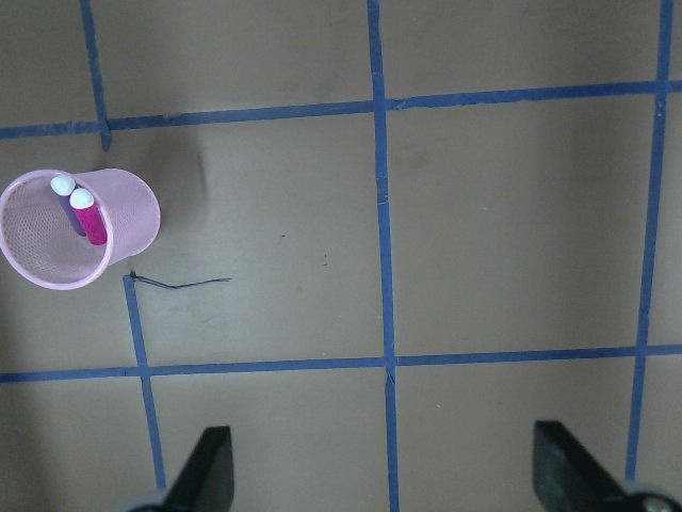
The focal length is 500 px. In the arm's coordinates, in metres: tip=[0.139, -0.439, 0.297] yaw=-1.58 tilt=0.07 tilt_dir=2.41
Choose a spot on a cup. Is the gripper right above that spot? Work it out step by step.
Cup: pixel (120, 214)
Where the gripper would land: (372, 263)
Offset right in the image ≈ -0.195 m
Offset up in the image ≈ 0.056 m
Image right, in the arm's axes = (cos(yaw), sin(yaw)) = (cos(-1.58), sin(-1.58)) = (-0.009, -1.000)
Image up, in the arm's axes = (-sin(yaw), cos(yaw)) = (1.000, -0.009)
Move = offset right × image right + offset up × image up = -0.195 × (-0.009, -1.000) + 0.056 × (1.000, -0.009) = (0.058, 0.194) m
Target = tip + move = (0.139, -0.439) + (0.058, 0.194) = (0.197, -0.245) m
Length of the move = √(0.058² + 0.194²) = 0.202 m
Lined up (within 0.02 m)? 0.202 ≥ 0.02, so no
